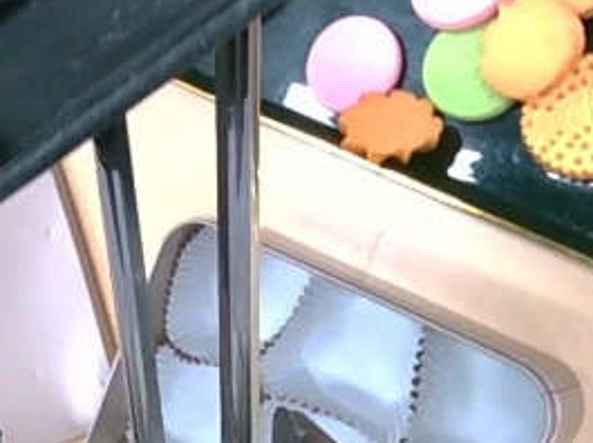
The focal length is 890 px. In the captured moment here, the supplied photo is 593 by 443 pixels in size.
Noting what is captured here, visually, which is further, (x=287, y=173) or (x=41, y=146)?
(x=287, y=173)

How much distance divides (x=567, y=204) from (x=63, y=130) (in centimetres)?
28.3

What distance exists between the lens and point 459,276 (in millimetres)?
394

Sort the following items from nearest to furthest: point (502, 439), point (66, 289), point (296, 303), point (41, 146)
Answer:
point (41, 146), point (502, 439), point (296, 303), point (66, 289)

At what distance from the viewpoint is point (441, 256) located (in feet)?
1.307

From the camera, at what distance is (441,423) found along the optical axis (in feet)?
1.222

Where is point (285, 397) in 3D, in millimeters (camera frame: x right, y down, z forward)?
(-5, 80, 398)

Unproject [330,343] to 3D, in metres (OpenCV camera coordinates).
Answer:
(0.014, 0.055, 0.398)

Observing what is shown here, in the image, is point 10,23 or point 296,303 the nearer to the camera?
point 10,23

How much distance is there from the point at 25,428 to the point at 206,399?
0.447 feet

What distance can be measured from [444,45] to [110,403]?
0.225m

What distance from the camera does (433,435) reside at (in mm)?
372

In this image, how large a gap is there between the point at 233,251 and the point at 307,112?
282mm

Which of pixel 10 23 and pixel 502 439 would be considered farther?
pixel 502 439

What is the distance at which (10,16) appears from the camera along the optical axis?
0.427 ft

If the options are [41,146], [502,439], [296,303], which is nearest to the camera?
[41,146]

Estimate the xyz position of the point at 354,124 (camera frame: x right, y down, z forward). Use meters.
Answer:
(0.023, -0.041, 0.393)

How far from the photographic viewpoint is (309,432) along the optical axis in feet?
0.424

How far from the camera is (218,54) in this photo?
0.480 ft

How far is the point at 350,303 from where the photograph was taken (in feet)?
1.307

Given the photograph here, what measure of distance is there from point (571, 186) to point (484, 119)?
0.149ft

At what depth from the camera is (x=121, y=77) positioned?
0.431 ft

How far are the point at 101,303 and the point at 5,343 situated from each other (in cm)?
7.7
